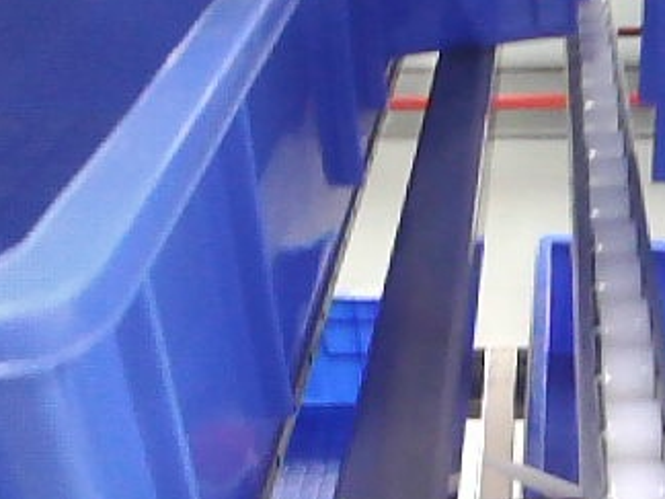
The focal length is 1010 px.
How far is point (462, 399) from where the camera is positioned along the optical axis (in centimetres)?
39.7

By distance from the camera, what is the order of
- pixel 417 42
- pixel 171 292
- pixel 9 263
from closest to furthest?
pixel 9 263, pixel 171 292, pixel 417 42

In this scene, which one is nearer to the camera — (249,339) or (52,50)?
(249,339)

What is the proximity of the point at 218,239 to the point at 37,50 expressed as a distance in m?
0.402

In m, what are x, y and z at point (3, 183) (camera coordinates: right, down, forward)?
(-0.191, -0.038, 0.628)

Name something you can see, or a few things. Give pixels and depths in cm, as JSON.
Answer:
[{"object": "steel rail", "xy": [419, 313], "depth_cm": 43.8}]

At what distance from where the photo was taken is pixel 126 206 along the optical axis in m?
0.236

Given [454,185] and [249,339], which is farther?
[454,185]

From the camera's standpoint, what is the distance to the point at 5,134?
684 millimetres

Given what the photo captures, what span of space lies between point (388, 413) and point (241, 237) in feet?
0.317

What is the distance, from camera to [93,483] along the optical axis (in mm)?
243

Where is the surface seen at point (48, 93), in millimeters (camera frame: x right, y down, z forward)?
(-180, -99, 686)

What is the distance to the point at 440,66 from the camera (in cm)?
67.4

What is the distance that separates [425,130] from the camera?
0.594m

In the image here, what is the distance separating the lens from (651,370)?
432 mm

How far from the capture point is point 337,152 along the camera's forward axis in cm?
53.1

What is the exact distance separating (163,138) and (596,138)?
1.396 feet

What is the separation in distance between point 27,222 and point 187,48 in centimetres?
30.9
